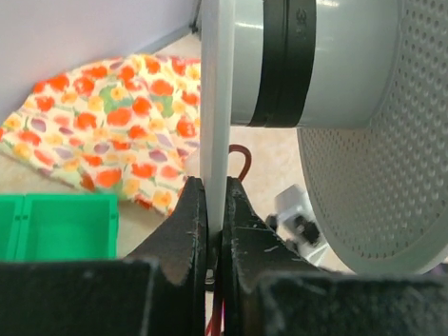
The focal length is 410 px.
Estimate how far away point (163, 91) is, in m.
0.790
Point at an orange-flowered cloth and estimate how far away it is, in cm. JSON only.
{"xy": [102, 130], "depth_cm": 70.6}
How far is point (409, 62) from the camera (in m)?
0.126
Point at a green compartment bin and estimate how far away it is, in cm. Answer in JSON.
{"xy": [68, 231], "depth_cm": 60.7}
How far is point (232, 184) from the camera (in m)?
0.126
